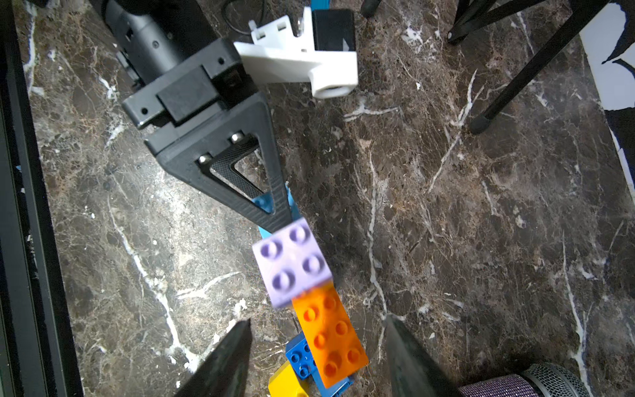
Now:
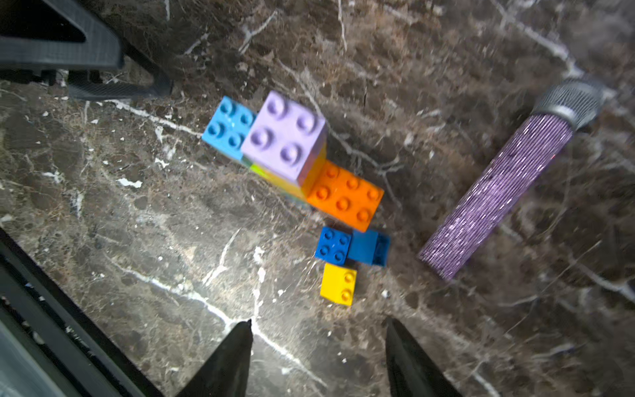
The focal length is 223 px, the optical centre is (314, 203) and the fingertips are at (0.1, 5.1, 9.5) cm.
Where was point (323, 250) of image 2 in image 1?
[294, 356]
